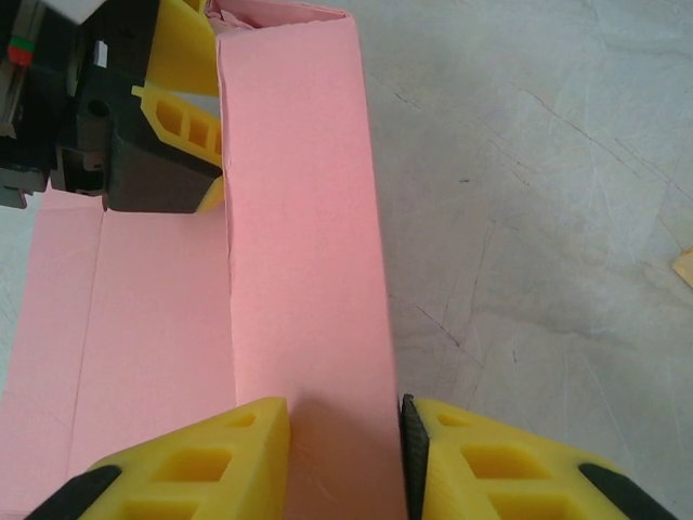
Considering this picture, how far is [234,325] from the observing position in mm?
97

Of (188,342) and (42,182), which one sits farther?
(188,342)

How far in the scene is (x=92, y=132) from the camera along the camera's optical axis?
135 millimetres

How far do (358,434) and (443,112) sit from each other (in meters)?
0.174

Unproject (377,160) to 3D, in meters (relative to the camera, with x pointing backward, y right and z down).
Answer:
(-0.211, 0.018, -0.050)

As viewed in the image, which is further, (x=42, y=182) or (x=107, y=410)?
(x=107, y=410)

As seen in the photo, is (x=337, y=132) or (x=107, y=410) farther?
(x=107, y=410)

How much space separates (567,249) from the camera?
184mm

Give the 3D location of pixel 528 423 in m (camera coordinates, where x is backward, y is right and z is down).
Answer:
(-0.169, 0.075, 0.064)

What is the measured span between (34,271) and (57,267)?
1.5 cm

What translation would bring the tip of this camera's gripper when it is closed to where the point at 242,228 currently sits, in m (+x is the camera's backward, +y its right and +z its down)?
(-0.009, -0.025, -0.043)

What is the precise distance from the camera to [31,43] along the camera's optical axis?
0.121 metres

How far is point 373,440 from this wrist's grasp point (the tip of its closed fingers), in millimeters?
9

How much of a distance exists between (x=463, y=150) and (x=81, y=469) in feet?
0.765

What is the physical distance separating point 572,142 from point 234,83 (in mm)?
161

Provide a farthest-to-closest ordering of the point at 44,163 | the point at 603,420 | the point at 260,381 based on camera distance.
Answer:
1. the point at 603,420
2. the point at 44,163
3. the point at 260,381

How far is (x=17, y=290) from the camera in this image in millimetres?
227

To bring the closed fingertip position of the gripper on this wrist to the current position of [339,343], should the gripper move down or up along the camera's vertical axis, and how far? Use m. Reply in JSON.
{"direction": "up", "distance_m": 0.017}

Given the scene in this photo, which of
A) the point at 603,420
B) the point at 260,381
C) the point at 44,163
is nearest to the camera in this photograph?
the point at 260,381

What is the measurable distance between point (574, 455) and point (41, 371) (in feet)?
0.783

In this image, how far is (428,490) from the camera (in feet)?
0.227

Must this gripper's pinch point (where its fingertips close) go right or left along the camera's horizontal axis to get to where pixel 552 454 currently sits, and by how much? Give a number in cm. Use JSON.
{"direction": "right", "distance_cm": 3.1}

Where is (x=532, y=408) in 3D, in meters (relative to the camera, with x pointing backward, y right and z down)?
(-0.170, 0.077, 0.059)

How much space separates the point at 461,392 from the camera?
6.93 inches

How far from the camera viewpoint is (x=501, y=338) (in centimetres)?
17.9

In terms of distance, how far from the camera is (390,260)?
0.645ft

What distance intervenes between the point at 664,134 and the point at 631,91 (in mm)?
26
